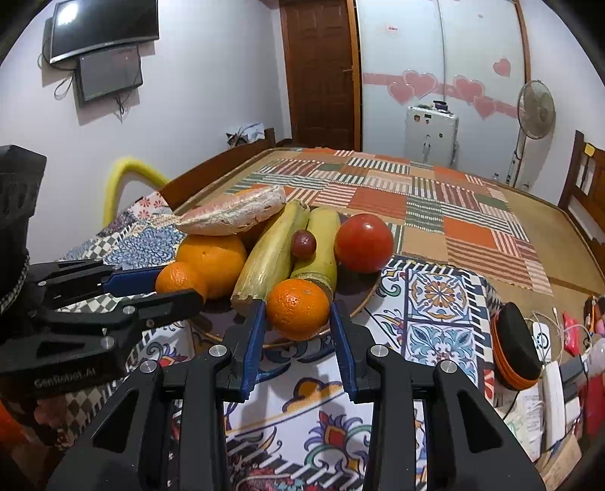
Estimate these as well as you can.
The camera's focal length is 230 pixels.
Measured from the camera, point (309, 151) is 119 centimetres away.
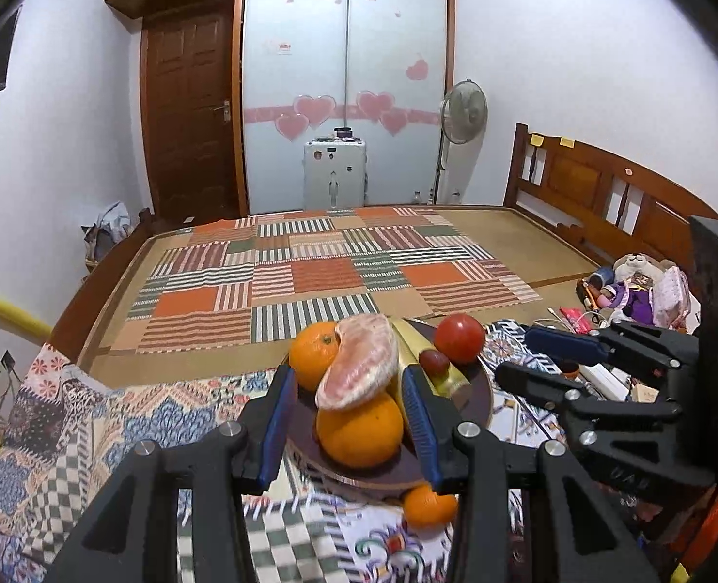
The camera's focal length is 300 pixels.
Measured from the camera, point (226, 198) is 234 centimetres away.
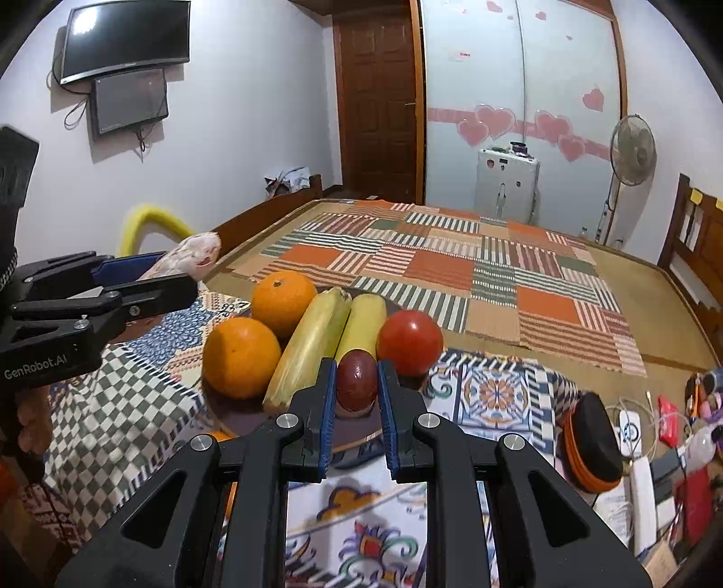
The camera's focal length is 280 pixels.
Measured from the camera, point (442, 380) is 22 centimetres away.
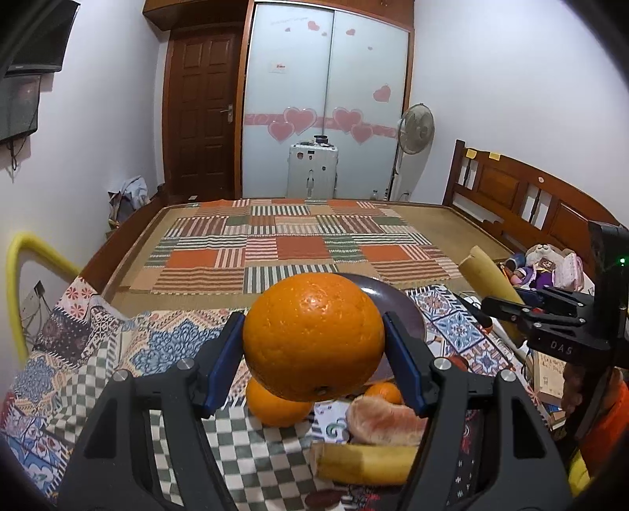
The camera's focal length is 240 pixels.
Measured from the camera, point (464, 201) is 145 centimetres away.
